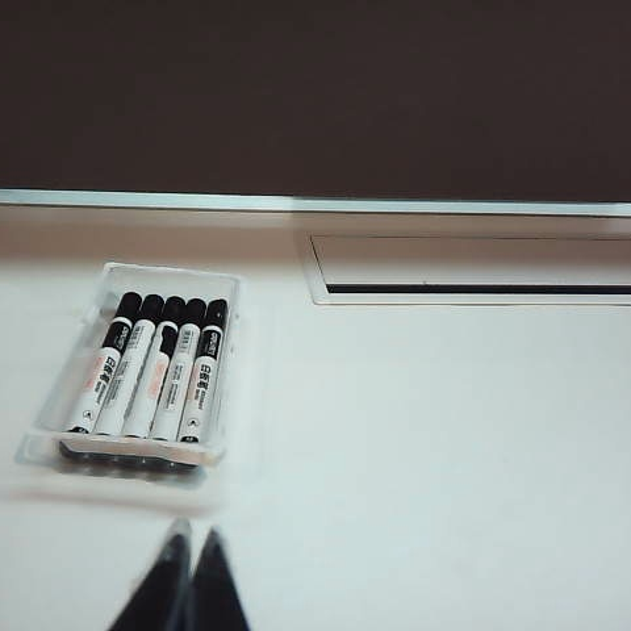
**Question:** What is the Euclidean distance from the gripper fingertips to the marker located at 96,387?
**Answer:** My estimate: 10.7 in.

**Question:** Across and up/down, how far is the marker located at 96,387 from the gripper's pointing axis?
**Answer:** You'd move 3.3 in left and 5.1 in down.

